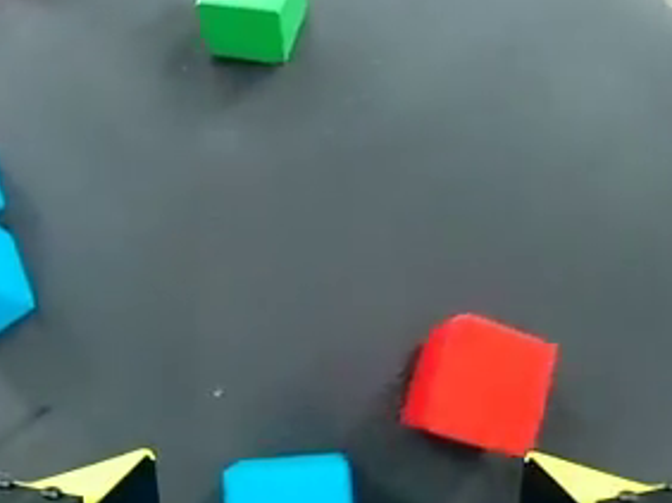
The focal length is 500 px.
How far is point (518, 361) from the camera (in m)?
0.121
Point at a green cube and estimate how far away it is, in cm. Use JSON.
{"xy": [253, 3], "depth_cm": 14.4}
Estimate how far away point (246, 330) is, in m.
0.149
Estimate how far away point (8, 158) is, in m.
0.159
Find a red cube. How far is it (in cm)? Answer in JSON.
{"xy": [482, 384], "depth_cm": 11.9}
